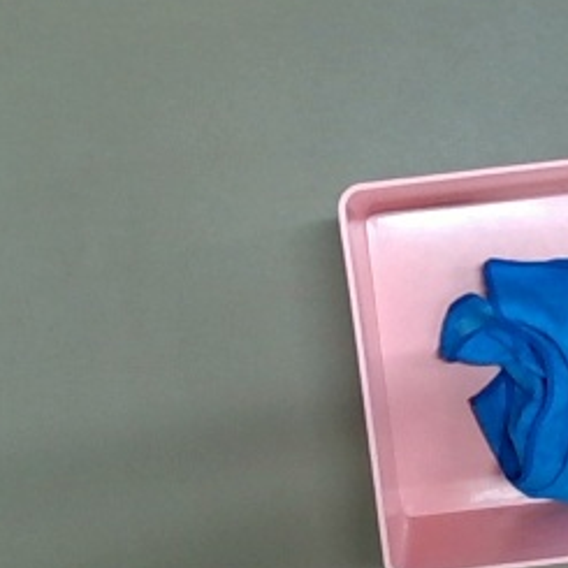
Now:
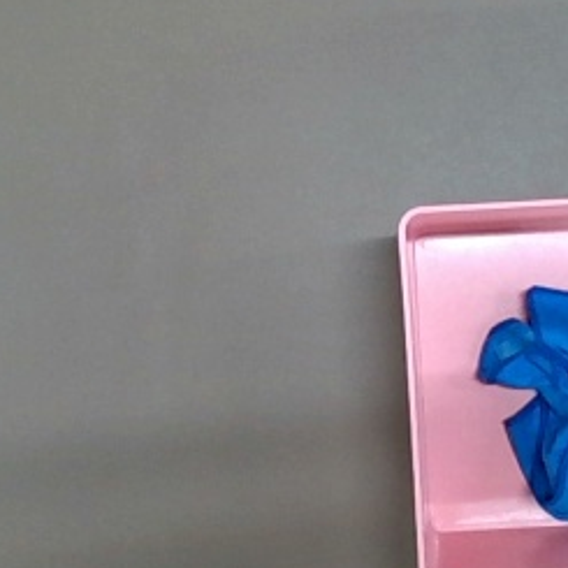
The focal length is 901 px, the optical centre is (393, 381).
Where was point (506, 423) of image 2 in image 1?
[471, 401]
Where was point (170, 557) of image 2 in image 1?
[136, 558]
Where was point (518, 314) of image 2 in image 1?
[476, 288]
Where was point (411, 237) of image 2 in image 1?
[357, 216]
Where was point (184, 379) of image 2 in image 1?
[138, 375]
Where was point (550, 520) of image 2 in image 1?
[522, 498]
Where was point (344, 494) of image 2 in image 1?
[310, 484]
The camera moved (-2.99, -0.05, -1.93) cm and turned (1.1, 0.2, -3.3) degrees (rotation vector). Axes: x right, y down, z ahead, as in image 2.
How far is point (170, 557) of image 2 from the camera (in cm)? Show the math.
In image 1: (136, 558)
Lens distortion: small
Corrected for the turn = (136, 558) rotated by (-1.1, -0.2, 3.3) degrees = (121, 561)
Disparity in x = 121 − 170 = -49 px
Pixels from centre = 121 − 393 = -272 px
Depth = (focal length × move right − pixels from centre × move ahead) / disparity = (901 × (-2.99) − (-272) × (-1.93)) / (-49) = (-2693.99 − 524.96) / (-49) = -3218.95 / (-49) = 65.7 cm
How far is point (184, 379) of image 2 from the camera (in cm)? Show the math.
In image 1: (138, 375)
Lens distortion: small
Corrected for the turn = (138, 375) rotated by (-1.1, -0.2, 3.3) degrees = (135, 378)
Disparity in x = 135 − 184 = -49 px
Pixels from centre = 135 − 393 = -258 px
Depth = (focal length × move right − pixels from centre × move ahead) / disparity = (901 × (-2.99) − (-258) × (-1.93)) / (-49) = (-2693.99 − 497.94) / (-49) = -3191.93 / (-49) = 65.1 cm
